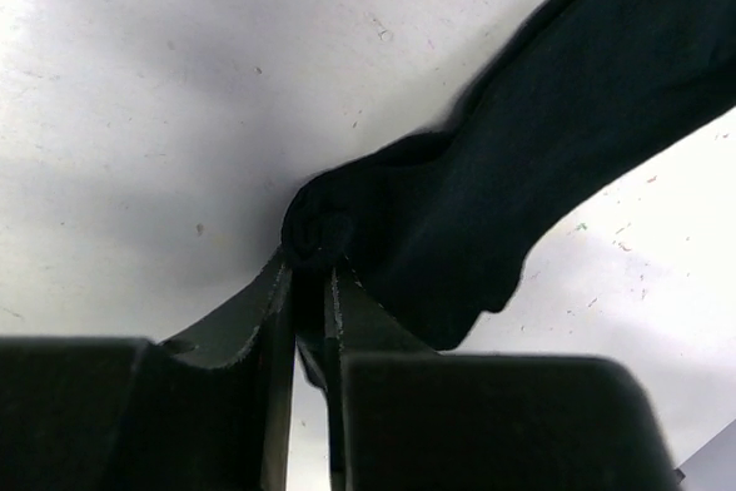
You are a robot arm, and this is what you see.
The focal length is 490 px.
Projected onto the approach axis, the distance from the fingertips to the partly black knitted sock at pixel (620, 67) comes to 6.3 cm.
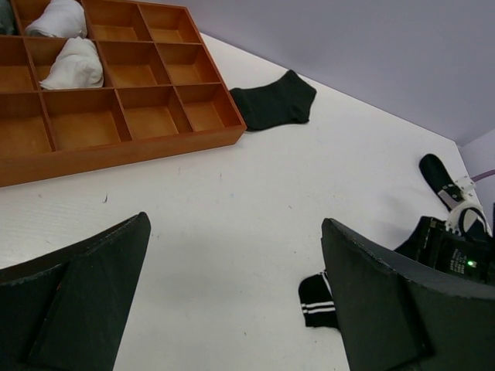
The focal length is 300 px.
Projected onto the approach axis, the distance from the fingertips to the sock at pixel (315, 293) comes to 8.3 cm.
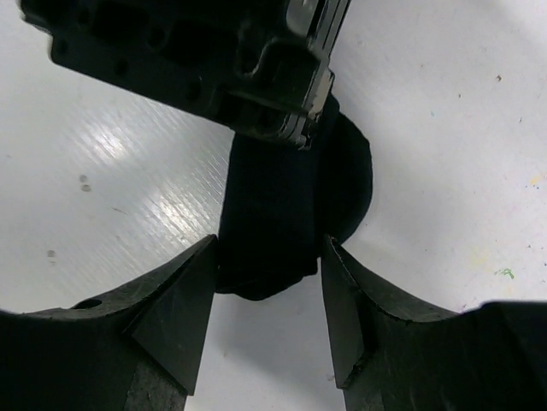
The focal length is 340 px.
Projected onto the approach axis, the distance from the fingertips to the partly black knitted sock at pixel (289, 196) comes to 1.7 cm.
